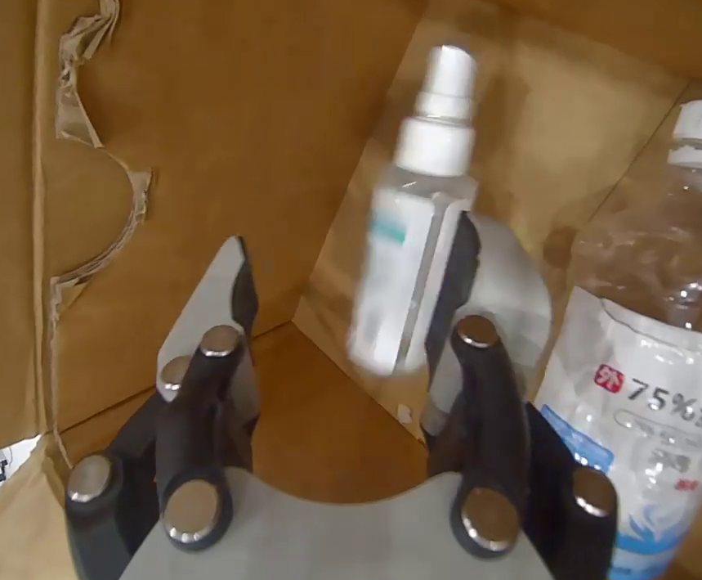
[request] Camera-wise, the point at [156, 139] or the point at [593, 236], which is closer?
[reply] The point at [156, 139]
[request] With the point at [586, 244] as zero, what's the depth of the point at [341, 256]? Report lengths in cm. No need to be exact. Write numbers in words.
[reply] Nine centimetres
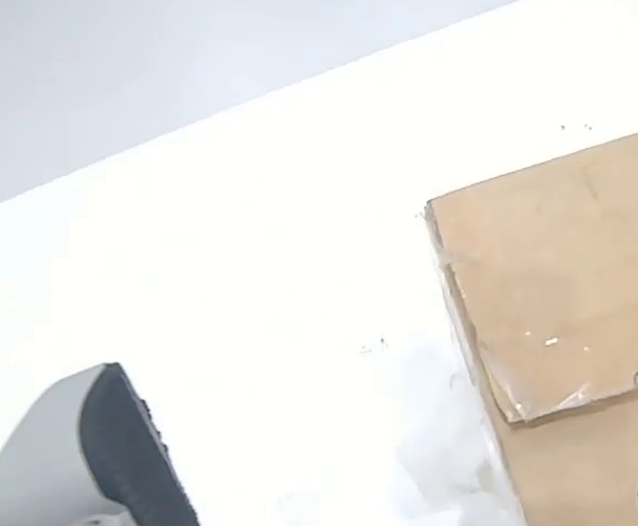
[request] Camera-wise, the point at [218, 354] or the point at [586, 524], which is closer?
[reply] The point at [586, 524]
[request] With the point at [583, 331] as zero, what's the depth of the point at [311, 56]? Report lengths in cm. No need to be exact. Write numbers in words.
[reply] One hundred thirty centimetres
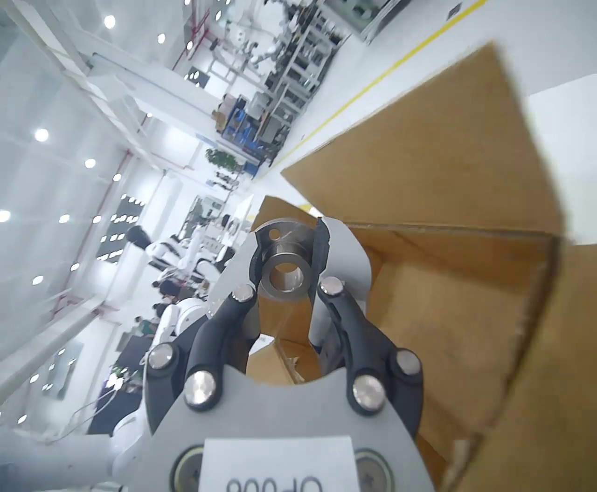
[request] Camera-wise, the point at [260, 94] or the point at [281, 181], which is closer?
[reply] The point at [281, 181]
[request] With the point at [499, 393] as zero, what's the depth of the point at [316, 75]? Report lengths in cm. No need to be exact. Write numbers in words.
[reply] Four hundred thirty-five centimetres
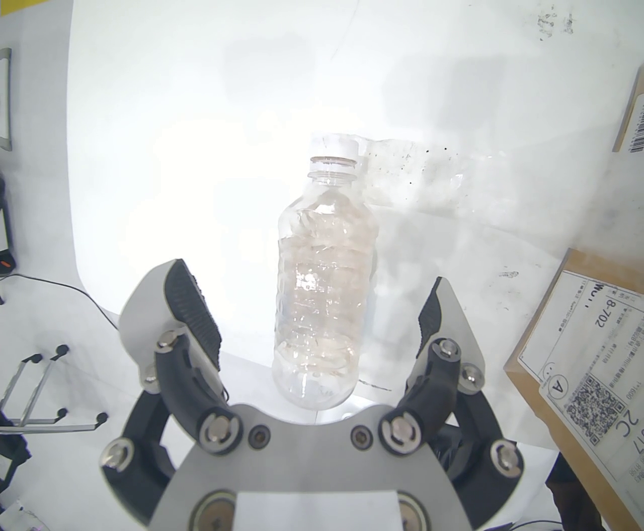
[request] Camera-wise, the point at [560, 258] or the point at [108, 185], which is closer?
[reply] The point at [560, 258]
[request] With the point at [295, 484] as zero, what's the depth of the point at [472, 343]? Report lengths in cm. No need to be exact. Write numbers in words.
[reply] Four centimetres
